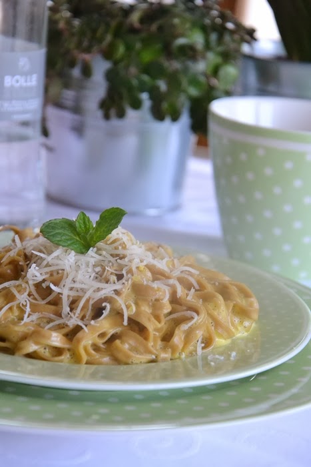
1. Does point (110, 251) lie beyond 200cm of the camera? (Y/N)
N.
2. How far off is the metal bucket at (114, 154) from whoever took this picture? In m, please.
Around 1.047m.
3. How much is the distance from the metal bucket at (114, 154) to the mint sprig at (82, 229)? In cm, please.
Around 30.0cm.
